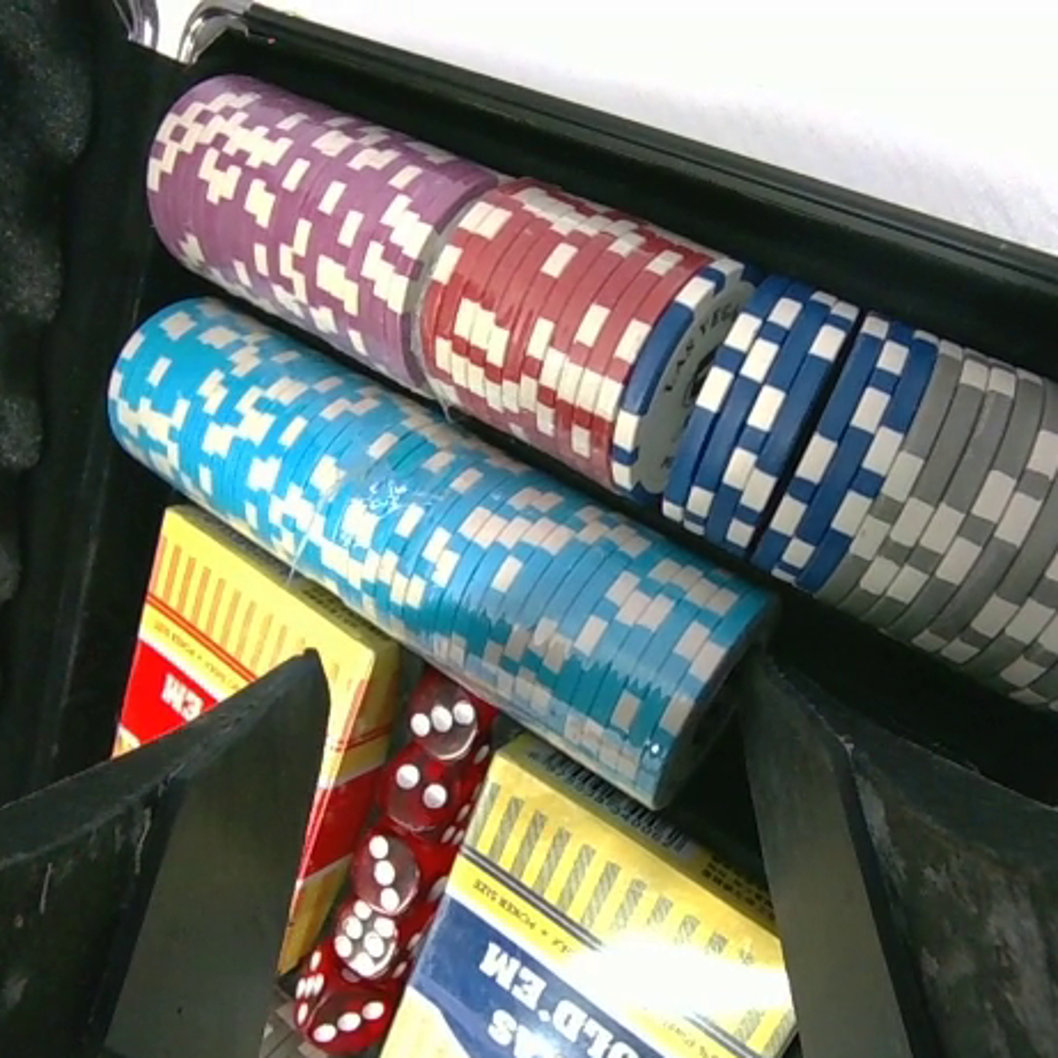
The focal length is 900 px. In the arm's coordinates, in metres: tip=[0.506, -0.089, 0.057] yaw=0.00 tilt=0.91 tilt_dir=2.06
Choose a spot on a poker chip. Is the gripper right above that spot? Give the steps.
Poker chip: pixel (473, 556)
Going straight down, the gripper lands at: (531, 674)
Offset right in the picture ≈ -0.006 m
Offset up in the picture ≈ 0.020 m
Picture right, in the arm's axes = (cos(yaw), sin(yaw)) = (cos(0.00), sin(0.00)) = (1.000, 0.000)
Picture up, in the arm's axes = (-sin(yaw), cos(yaw)) = (0.000, 1.000)
Move = offset right * picture right + offset up * picture up = -0.006 * (1.000, 0.000) + 0.020 * (0.000, 1.000) = (-0.006, 0.020) m
Goal = tip + move = (0.506, -0.089) + (-0.006, 0.020) = (0.500, -0.069) m
Length of the move = sqrt((-0.006)^2 + 0.020^2) = 0.021 m
Lined up (within 0.02 m)? 0.021 >= 0.02, so no
